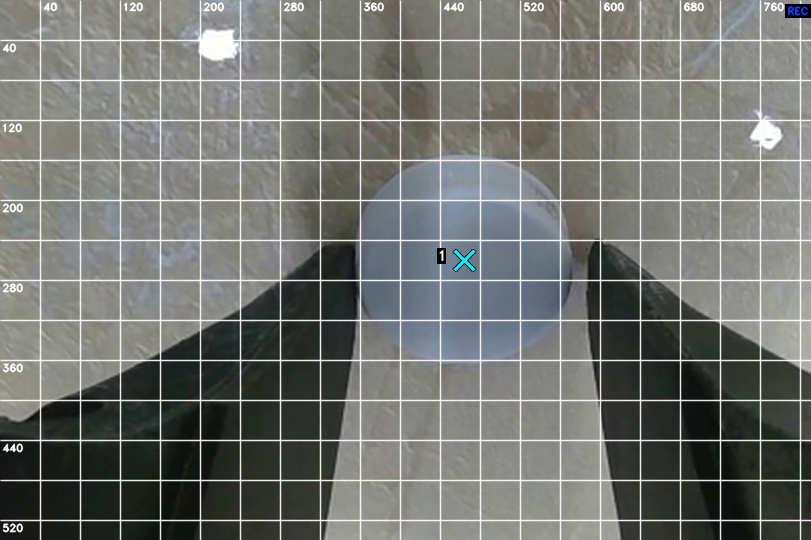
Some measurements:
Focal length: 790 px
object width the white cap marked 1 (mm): 39
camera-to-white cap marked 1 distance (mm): 140
